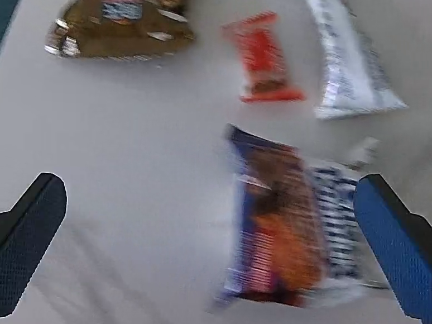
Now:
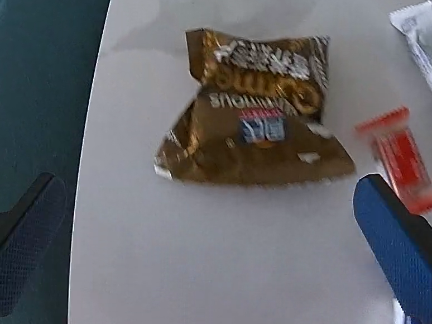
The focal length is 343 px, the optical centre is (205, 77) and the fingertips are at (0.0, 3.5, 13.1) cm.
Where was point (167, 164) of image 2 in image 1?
[53, 42]
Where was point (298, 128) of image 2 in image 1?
[153, 12]
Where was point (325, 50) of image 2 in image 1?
out of view
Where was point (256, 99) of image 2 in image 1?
out of view
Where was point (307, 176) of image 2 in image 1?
[157, 49]
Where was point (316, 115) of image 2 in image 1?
[178, 9]
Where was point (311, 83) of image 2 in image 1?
out of view
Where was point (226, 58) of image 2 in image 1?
out of view
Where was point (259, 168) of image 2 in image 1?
[119, 42]
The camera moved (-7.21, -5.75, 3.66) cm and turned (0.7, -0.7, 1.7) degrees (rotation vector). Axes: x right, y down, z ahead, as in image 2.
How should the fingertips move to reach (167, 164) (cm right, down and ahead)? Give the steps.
Same point in image 1: (53, 42)
Lens distortion: large, but it has little effect on this depth
With the camera's turn undone = (53, 42) rotated by (-0.7, 0.7, -1.7) degrees = (57, 51)
Shift in y = 51 - 164 = -113 px
Pixels from centre = 51 - 77 = -26 px
Depth = (focal length × move down - pixels from centre × move ahead) / shift = (343 × (-5.75) - (-26) × 3.66) / (-113) = (-1972.25 - (-95.16)) / (-113) = -1877.09 / (-113) = 16.6 cm
Right of the camera = (x - centre x) × depth / focal length = (167 - 205) × 16.6 / 343 = -1.8 cm
Down from the camera = (y - centre y) × depth / focal length = (164 - 77) × 16.6 / 343 = 4.2 cm
From the fingertips = (right, down, depth) - fingertips = (-1.8, 4.2, 16.6) - (0.0, 3.5, 13.1) = (-1.8, 0.7, 3.5) cm
Between the fingers? no
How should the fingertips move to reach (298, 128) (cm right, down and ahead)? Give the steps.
Same point in image 1: (153, 12)
Lens distortion: small
With the camera's turn undone = (153, 12) rotated by (-0.7, 0.7, -1.7) degrees = (156, 18)
Shift in x = 156 - 298 = -142 px
Pixels from centre = 156 - 205 = -49 px
Depth = (focal length × move right - pixels from centre × move ahead) / shift = (343 × (-7.21) - (-49) × 3.66) / (-142) = (-2473.03 - (-179.34)) / (-142) = -2293.69 / (-142) = 16.2 cm
Right of the camera = (x - centre x) × depth / focal length = (298 - 205) × 16.2 / 343 = 4.4 cm
Down from the camera = (y - centre y) × depth / focal length = (128 - 77) × 16.2 / 343 = 2.4 cm
From the fingertips = (right, down, depth) - fingertips = (4.4, 2.4, 16.2) - (0.0, 3.5, 13.1) = (4.4, -1.1, 3.1) cm
Between the fingers? no
